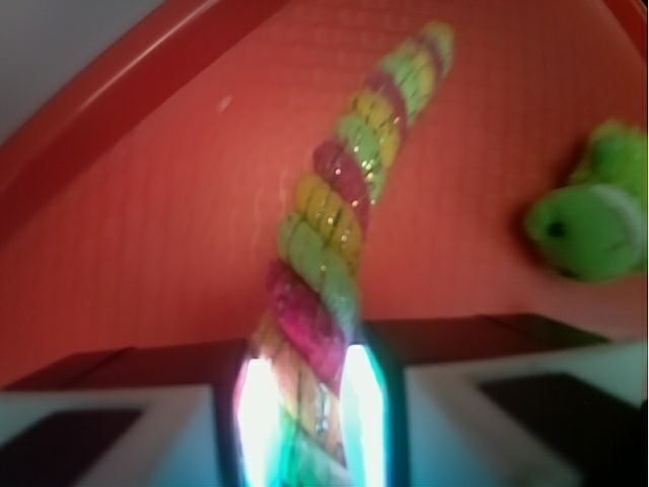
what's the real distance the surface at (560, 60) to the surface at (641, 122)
49 millimetres.
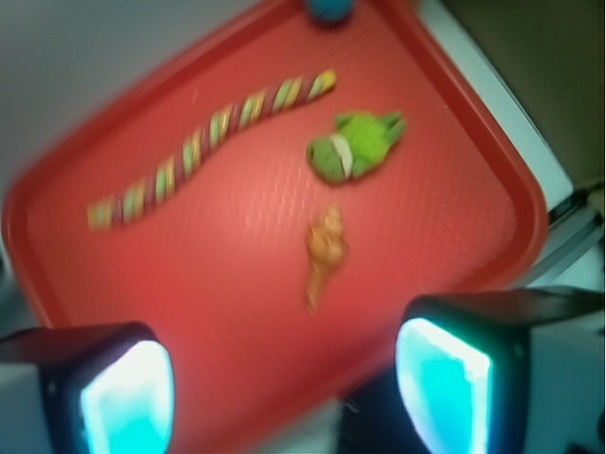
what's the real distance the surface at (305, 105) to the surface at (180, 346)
228 millimetres.
